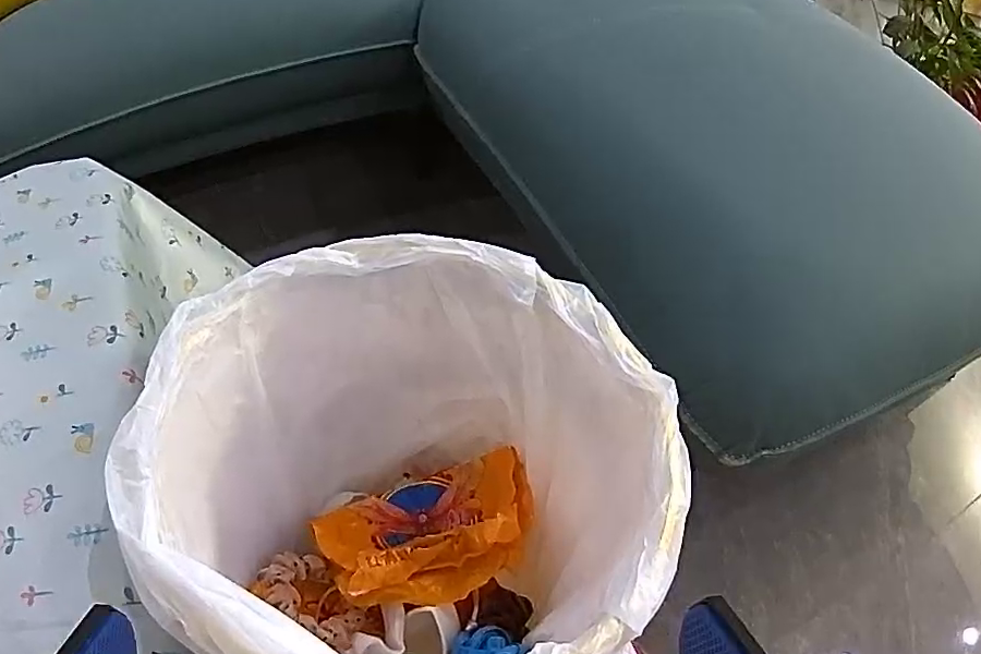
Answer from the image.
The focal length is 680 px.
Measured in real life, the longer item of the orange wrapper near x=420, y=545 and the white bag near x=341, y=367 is the white bag.
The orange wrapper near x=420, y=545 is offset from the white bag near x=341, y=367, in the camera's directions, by 4.8 centimetres to the right, 11.1 centimetres down and 2.0 centimetres forward.
